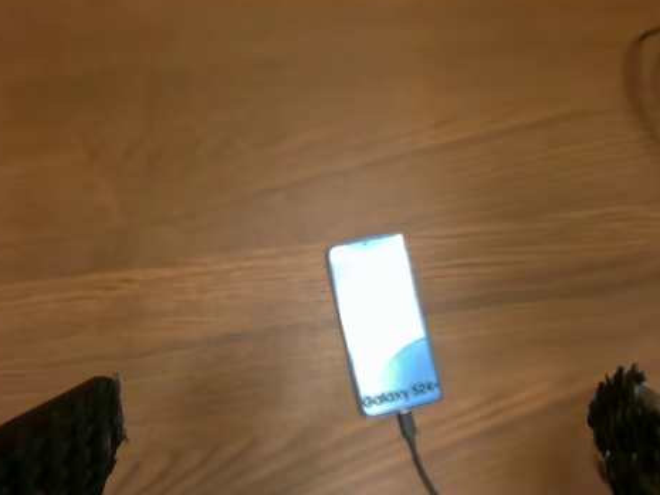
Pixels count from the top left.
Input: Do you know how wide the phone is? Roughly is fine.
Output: ~75 millimeters.
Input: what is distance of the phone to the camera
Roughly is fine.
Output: ~424 millimeters.
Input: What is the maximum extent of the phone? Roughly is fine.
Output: ~160 millimeters.
